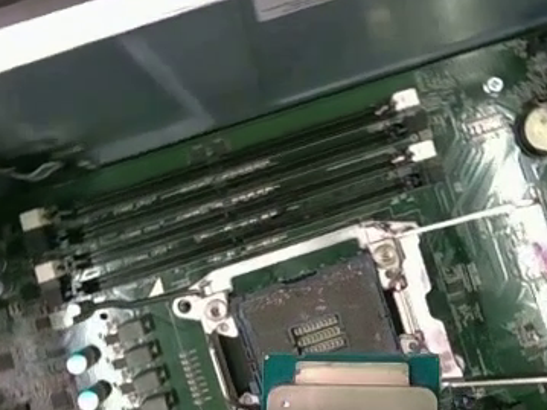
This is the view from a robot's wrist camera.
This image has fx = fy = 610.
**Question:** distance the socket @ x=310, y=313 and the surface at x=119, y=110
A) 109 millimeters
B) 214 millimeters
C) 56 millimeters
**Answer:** A

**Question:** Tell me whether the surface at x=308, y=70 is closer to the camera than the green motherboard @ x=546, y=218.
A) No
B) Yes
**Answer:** B

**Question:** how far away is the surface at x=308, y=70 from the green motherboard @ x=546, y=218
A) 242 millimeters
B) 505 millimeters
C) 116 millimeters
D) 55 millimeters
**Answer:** C

